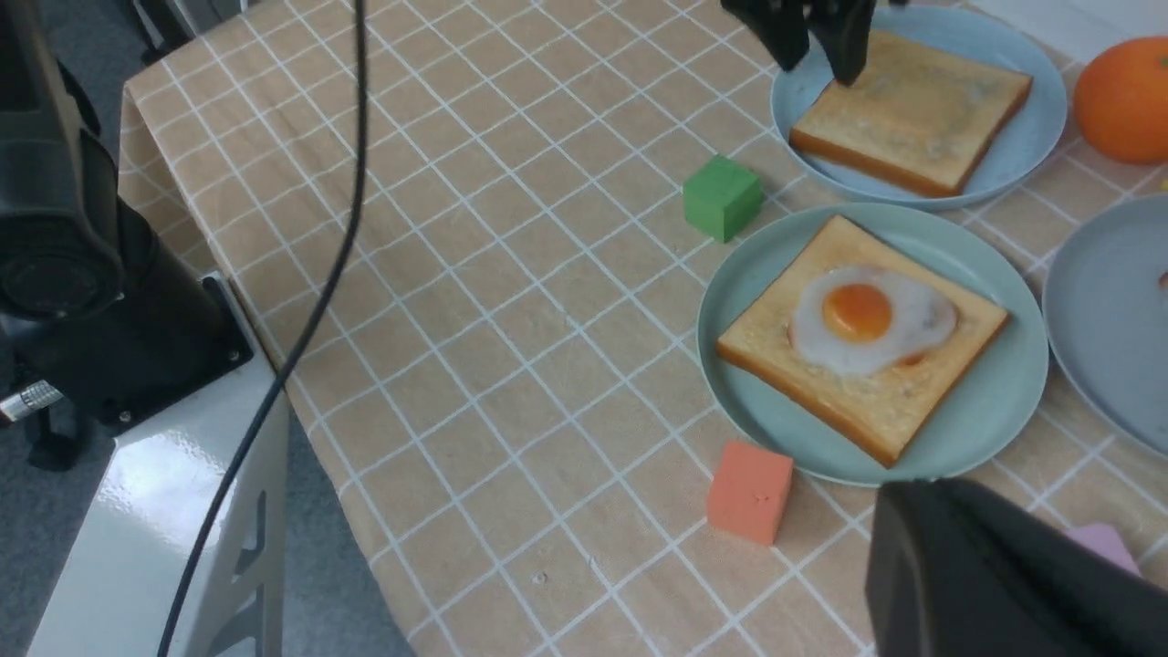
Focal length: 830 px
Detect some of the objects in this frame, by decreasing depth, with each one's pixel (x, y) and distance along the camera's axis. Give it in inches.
green block: [724, 196], 20.4 in
orange fruit: [1120, 99], 19.8 in
gray plate: [1105, 307], 18.7 in
fried egg: [849, 320], 18.2 in
green plate: [995, 400], 17.7 in
bread slice: [881, 412], 17.4 in
orange block: [747, 496], 16.1 in
pink block: [1103, 539], 14.7 in

